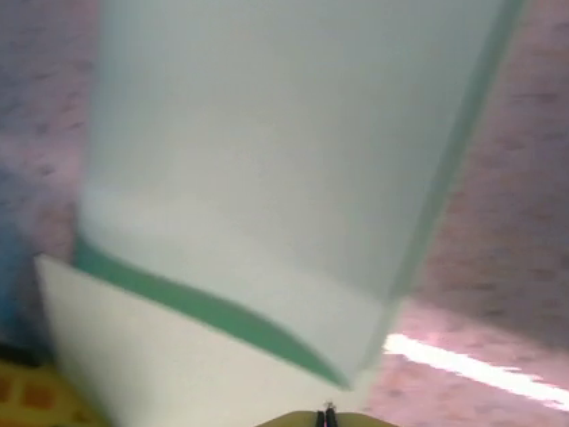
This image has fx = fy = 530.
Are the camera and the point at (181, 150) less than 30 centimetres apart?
Yes.

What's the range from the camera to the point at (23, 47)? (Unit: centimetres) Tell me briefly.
Depth: 15.8 centimetres.

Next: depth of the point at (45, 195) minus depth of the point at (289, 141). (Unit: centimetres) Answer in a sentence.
The point at (45, 195) is farther by 4.3 centimetres.

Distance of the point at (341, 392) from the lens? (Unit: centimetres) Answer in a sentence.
It's 13.1 centimetres away.

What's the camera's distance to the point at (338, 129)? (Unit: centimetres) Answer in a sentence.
The point at (338, 129) sits about 11.7 centimetres away.

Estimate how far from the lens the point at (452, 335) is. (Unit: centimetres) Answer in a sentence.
It's 11.4 centimetres away.

